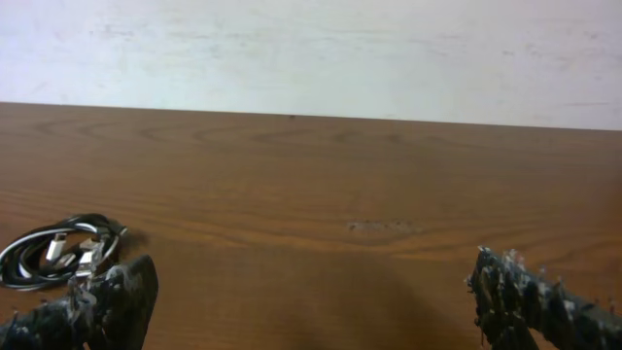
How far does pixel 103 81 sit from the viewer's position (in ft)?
1.972

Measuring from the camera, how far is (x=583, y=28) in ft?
1.644

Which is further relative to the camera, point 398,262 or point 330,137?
point 330,137

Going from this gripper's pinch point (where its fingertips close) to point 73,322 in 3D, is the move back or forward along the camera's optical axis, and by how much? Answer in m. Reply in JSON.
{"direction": "back", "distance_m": 0.031}

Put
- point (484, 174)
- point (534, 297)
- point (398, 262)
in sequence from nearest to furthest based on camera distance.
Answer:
point (534, 297) → point (398, 262) → point (484, 174)

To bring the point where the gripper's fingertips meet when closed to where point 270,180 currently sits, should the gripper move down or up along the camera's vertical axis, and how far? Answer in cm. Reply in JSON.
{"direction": "up", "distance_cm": 2.6}

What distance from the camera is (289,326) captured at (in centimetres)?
25.3

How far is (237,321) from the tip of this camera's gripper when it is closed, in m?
0.191

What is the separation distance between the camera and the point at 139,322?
0.086 meters

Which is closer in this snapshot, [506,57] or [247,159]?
[247,159]

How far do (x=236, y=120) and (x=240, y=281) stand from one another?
1.200 ft

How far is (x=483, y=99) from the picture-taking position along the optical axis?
56.7 cm

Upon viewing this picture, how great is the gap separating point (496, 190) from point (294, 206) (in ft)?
0.881

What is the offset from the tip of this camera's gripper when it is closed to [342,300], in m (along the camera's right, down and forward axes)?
(0.030, 0.076, 0.178)

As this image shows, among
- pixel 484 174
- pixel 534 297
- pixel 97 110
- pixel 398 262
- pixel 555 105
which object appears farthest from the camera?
pixel 97 110

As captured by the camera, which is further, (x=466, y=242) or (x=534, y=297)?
(x=466, y=242)

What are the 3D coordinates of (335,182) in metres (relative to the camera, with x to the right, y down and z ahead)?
(0.037, 0.012, 0.424)

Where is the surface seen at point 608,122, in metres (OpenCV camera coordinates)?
(0.551, -0.094, 0.572)

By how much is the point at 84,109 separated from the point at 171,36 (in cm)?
24.4

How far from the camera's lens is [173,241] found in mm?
328

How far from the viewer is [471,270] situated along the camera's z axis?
303mm

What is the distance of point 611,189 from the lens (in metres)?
0.423

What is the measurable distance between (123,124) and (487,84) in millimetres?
651

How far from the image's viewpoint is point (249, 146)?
1.655ft

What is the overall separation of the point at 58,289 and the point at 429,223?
370mm

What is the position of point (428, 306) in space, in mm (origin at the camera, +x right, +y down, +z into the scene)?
(103, 114, 269)

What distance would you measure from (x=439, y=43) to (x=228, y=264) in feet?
1.572
